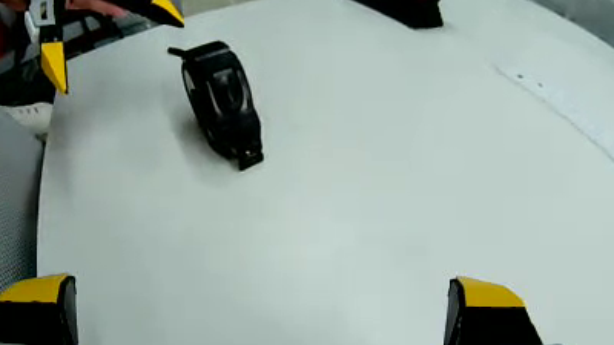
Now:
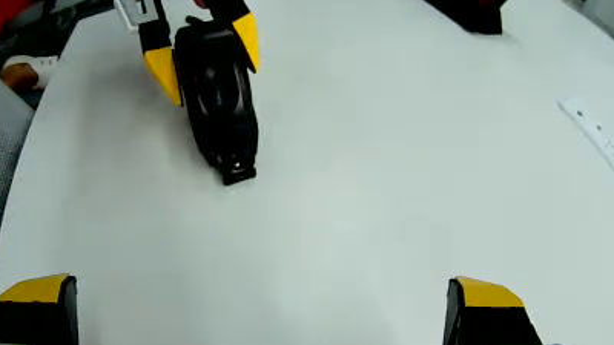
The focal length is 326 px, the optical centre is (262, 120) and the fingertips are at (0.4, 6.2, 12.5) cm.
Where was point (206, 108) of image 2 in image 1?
[220, 108]
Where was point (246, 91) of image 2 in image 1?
[247, 93]
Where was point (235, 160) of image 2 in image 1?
[246, 149]
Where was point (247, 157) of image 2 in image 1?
[256, 145]
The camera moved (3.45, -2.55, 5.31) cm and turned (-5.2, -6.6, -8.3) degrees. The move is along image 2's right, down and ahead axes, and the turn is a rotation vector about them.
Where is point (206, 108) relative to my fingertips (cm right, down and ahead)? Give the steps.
Match in image 1: (220, 108)
Lens distortion: small
Corrected for the turn = (220, 108) rotated by (5.2, 6.6, 8.3) degrees = (262, 75)
Disparity in x = 262 - 206 = 56 px
Pixels from centre = 262 - 262 = 0 px
Depth = (focal length · move right - pixels from centre · move ahead) / disparity = (326 · 3.45 - 0 · 5.31) / 56 = (1124.7 - 0) / 56 = 1124.7 / 56 = 20.1 cm
Right of the camera = (x - centre x) · depth / focal length = (206 - 262) · 20.1 / 326 = -3.5 cm
Down from the camera = (y - centre y) · depth / focal length = (108 - 120) · 20.1 / 326 = -0.7 cm
From the fingertips = (right, down, depth) - fingertips = (-3.5, -0.7, 20.1) - (0.4, 6.2, 12.5) = (-3.9, -6.9, 7.6) cm
Would closing now pinch that exact spot? no
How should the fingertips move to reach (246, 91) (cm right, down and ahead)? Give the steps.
Match in image 1: (247, 93)
Lens distortion: small
Corrected for the turn = (247, 93) rotated by (5.2, 6.6, 8.3) degrees = (291, 64)
Disparity in x = 291 - 246 = 45 px
Pixels from centre = 291 - 262 = 29 px
Depth = (focal length · move right - pixels from centre · move ahead) / disparity = (326 · 3.45 - 29 · 5.31) / 45 = (1124.7 - 153.99) / 45 = 970.71 / 45 = 21.6 cm
Right of the camera = (x - centre x) · depth / focal length = (246 - 262) · 21.6 / 326 = -1.1 cm
Down from the camera = (y - centre y) · depth / focal length = (91 - 120) · 21.6 / 326 = -1.9 cm
From the fingertips = (right, down, depth) - fingertips = (-1.1, -1.9, 21.6) - (0.4, 6.2, 12.5) = (-1.5, -8.1, 9.1) cm
Would closing now pinch that exact spot? no
